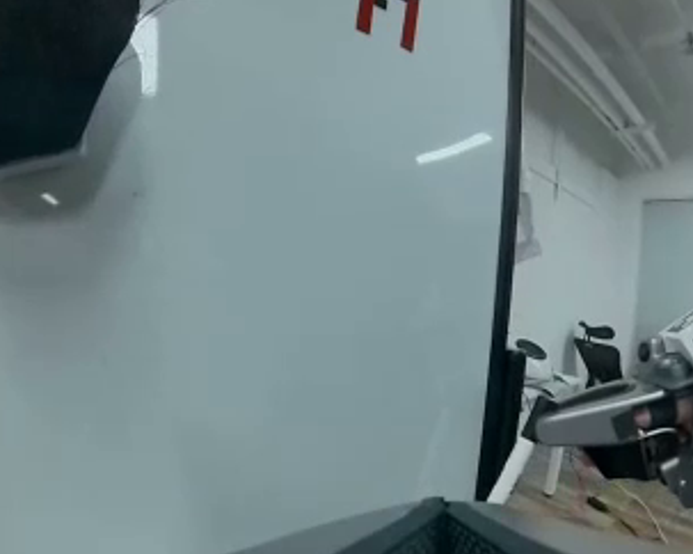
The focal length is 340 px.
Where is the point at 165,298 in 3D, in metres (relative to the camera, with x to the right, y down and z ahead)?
(-0.088, 0.009, 0.167)

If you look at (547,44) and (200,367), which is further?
(547,44)

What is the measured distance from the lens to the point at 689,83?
209.7 cm

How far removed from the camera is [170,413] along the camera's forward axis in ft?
0.544

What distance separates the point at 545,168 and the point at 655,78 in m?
1.567

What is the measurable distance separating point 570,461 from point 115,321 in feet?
9.062

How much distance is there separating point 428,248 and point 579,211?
3130 millimetres

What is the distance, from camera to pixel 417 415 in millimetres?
239

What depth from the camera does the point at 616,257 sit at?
291.8 cm

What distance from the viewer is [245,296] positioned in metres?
0.186

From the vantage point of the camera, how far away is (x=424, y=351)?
241mm

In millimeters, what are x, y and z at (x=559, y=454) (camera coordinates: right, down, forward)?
(1239, 1052, 1613)

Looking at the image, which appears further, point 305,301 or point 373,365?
point 373,365

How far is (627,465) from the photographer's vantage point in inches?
7.86

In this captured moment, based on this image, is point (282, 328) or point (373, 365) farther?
point (373, 365)

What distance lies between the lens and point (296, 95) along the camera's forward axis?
0.195 m

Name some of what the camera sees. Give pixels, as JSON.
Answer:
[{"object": "eraser", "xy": [42, 35]}]

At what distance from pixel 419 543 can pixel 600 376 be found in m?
3.110
